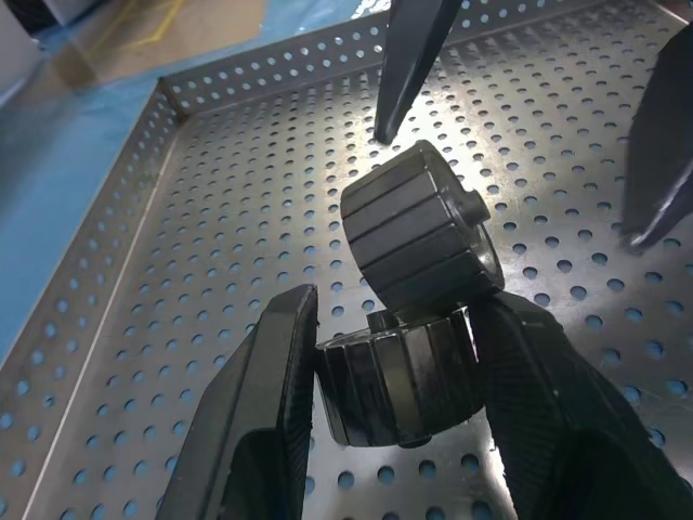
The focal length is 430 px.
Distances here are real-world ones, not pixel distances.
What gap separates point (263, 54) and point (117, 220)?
18.0cm

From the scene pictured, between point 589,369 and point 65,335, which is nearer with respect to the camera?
point 589,369

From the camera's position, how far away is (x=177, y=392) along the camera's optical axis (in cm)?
18.7

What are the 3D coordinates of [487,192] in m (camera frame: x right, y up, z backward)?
(0.072, 0.037, -0.223)

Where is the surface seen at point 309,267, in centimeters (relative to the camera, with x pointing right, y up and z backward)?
(-2.2, -0.2, -21.8)

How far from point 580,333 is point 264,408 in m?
0.140

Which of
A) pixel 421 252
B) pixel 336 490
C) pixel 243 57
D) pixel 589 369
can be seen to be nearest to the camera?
pixel 589 369

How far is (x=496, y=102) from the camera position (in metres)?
0.270

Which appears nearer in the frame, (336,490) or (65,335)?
(336,490)

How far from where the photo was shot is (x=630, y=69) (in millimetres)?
257

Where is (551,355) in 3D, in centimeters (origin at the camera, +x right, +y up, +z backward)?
(3.4, -1.6, -7.2)

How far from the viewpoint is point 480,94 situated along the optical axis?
11.01 inches

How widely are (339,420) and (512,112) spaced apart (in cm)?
23.4

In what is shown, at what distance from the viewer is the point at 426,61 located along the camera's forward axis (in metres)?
0.098

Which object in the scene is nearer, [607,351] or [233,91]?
[607,351]

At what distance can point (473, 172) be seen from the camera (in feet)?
0.770

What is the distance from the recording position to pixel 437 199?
0.294 feet

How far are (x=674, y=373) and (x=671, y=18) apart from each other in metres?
0.265

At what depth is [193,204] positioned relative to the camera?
0.274m

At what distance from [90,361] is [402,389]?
7.33 inches

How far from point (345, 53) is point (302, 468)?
331 millimetres

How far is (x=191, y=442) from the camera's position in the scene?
6.3cm

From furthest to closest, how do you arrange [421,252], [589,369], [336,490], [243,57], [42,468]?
[243,57], [42,468], [336,490], [421,252], [589,369]
